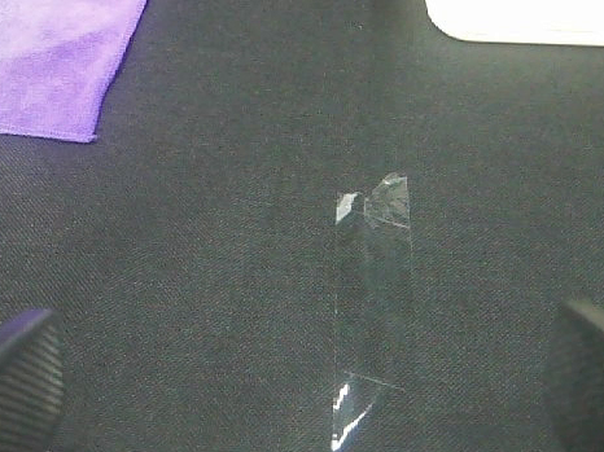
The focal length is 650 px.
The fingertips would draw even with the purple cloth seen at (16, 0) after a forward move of 38 centimeters.
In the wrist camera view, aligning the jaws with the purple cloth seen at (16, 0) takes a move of 19 centimeters to the left and 3 centimeters up.
